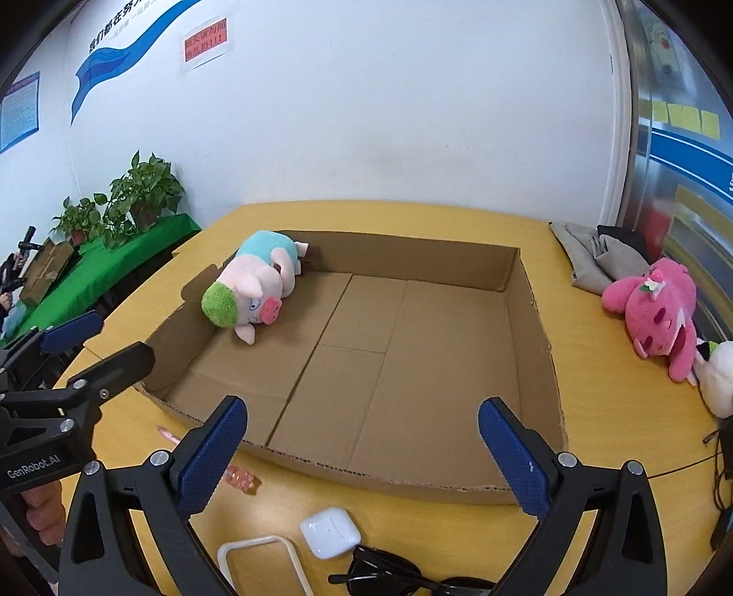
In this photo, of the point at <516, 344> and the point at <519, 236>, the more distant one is the point at <519, 236>.
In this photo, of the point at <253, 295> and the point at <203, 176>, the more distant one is the point at <203, 176>.
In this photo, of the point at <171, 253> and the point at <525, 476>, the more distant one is the point at <171, 253>.
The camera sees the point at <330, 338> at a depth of 14.5 in.
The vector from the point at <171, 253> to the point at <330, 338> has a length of 43.1 in.
